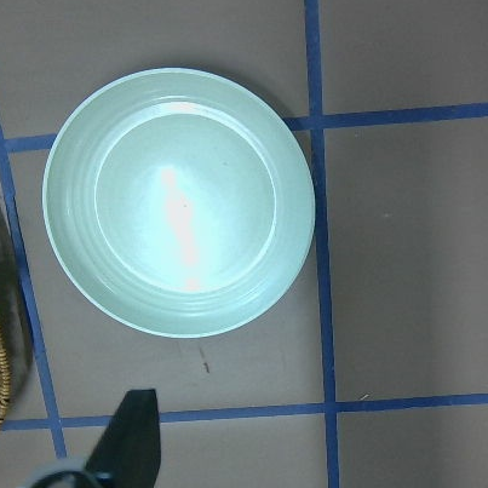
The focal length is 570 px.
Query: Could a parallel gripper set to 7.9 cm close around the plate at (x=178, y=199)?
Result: no
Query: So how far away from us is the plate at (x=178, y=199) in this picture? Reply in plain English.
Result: Seen from the camera, the plate at (x=178, y=199) lies at a depth of 0.422 m.
